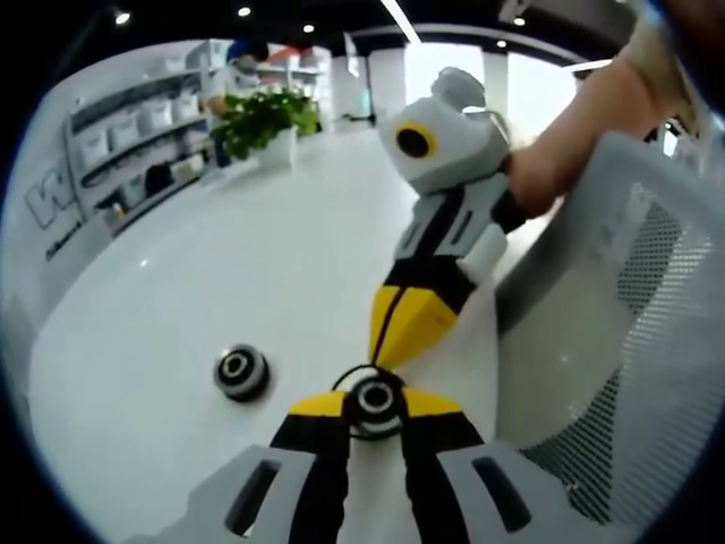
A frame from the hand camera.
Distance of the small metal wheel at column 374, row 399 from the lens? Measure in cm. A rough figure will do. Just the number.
12
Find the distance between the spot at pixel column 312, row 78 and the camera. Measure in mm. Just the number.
2943
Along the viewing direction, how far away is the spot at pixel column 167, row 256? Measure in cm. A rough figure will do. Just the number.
32
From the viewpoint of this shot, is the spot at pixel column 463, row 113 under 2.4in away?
nope
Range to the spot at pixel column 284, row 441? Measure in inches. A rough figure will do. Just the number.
3
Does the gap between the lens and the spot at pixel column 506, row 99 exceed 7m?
nope
